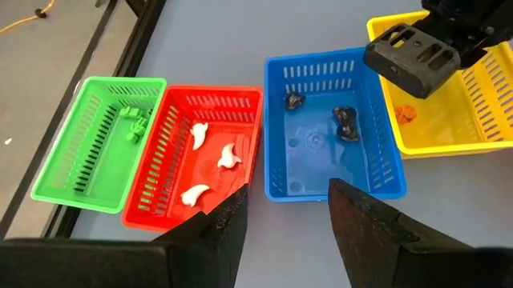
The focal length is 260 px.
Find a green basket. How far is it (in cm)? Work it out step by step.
Location: (84, 179)
Endpoints: (75, 206), (120, 77)
Span in the image = sqrt((120 - 75)**2 + (206 - 77)**2) = 137 px
Actual span ~ 15.1 cm
Distance from the camera = focal length * actual span / span in the image = 260 * 15.1 / 137 = 28.7 cm
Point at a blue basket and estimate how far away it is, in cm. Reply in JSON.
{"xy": [310, 157], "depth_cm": 28.3}
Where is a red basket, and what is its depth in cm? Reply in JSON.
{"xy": [175, 168], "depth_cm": 30.0}
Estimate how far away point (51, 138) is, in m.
1.43
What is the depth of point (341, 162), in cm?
27.5
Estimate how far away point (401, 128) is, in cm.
27.4
